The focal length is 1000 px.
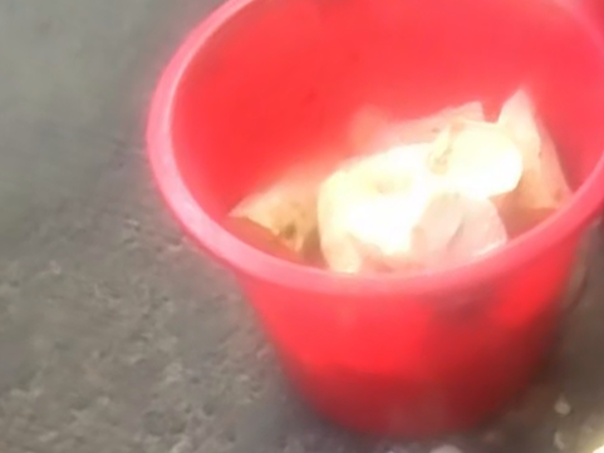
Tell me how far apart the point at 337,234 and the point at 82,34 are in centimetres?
57.9

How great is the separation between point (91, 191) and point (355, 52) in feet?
1.104

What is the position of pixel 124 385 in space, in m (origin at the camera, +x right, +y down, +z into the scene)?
(-0.152, 0.138, 0.876)

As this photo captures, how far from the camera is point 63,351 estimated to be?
90.8 centimetres

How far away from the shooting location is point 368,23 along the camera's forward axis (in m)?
0.815

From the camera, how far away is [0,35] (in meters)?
1.217

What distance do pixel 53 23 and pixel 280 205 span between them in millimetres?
577

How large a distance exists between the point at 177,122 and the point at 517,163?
0.786ft

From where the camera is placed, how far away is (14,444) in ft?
2.810

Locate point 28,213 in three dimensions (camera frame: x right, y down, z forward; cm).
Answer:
(-26.7, -1.1, 101.5)

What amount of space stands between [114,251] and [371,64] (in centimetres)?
30.9

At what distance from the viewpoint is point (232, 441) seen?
0.830 m

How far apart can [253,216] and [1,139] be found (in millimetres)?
454

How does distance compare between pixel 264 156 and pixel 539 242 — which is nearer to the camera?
pixel 539 242

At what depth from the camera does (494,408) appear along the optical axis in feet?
2.628

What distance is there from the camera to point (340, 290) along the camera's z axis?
0.632 m

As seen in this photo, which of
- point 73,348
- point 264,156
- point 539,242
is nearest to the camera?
point 539,242

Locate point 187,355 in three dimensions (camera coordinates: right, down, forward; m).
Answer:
(-0.099, 0.114, 0.886)

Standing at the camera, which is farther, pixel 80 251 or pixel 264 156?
pixel 80 251

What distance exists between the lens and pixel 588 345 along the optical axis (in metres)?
0.824

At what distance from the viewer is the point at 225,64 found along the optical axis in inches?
29.57

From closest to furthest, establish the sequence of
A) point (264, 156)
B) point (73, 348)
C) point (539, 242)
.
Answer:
point (539, 242), point (264, 156), point (73, 348)
